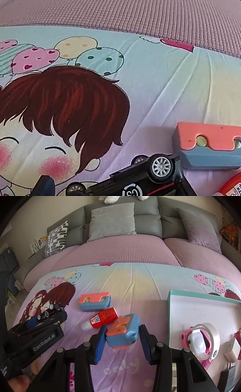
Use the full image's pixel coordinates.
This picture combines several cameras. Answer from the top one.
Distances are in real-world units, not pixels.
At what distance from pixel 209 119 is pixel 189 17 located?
26.3 centimetres

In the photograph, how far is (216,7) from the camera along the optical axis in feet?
1.465

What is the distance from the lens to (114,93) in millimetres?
212

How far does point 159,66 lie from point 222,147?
0.422 feet

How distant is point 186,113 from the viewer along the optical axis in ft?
0.656

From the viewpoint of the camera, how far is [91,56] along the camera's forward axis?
10.11 inches

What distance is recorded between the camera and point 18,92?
0.683 feet

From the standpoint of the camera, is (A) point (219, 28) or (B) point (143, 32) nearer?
(B) point (143, 32)

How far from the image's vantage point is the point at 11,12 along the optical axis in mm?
420

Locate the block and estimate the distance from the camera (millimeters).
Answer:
(212, 145), 156 millimeters

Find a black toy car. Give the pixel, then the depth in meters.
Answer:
(122, 192), 0.087 meters

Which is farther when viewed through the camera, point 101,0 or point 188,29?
point 101,0

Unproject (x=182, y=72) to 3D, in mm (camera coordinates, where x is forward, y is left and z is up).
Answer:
(244, -75, 32)

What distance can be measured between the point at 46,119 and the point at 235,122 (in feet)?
0.623

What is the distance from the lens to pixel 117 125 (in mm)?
186

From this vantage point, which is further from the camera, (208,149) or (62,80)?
(62,80)

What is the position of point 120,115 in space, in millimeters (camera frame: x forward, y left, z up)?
(194, 0, -16)

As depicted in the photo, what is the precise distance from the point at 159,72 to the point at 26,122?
15.5 cm

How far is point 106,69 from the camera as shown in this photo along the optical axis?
23.8cm
